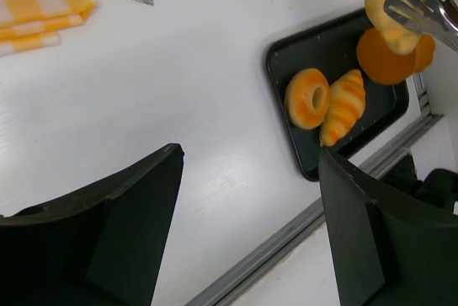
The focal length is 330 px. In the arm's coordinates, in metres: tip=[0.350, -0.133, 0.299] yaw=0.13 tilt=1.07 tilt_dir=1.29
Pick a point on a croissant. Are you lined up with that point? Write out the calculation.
Croissant: at (348, 100)
Where the gripper would land if it went straight down: (110, 139)
Offset right in the image ≈ 0.370 m
Offset up in the image ≈ 0.067 m
Image right, in the arm's axes = (cos(yaw), sin(yaw)) = (cos(0.13), sin(0.13)) = (0.992, 0.130)
Image up, in the arm's axes = (-sin(yaw), cos(yaw)) = (-0.130, 0.992)
Move = offset right × image right + offset up × image up = 0.370 × (0.992, 0.130) + 0.067 × (-0.130, 0.992) = (0.358, 0.115) m
Goal = tip + move = (0.350, -0.133) + (0.358, 0.115) = (0.708, -0.018) m
Distance to move = √(0.358² + 0.115²) = 0.376 m
Lined up (within 0.02 m)? 0.376 ≥ 0.02, so no
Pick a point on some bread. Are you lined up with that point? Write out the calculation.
Bread: at (307, 91)
Where the gripper would land if it went straight down: (110, 139)
Offset right in the image ≈ 0.273 m
Offset up in the image ≈ 0.074 m
Image right, in the arm's axes = (cos(yaw), sin(yaw)) = (cos(0.13), sin(0.13)) = (0.992, 0.130)
Image up, in the arm's axes = (-sin(yaw), cos(yaw)) = (-0.130, 0.992)
Move = offset right × image right + offset up × image up = 0.273 × (0.992, 0.130) + 0.074 × (-0.130, 0.992) = (0.261, 0.109) m
Goal = tip + move = (0.350, -0.133) + (0.261, 0.109) = (0.611, -0.024) m
Distance to move = √(0.261² + 0.109²) = 0.283 m
Lined up (within 0.02 m)? 0.283 ≥ 0.02, so no
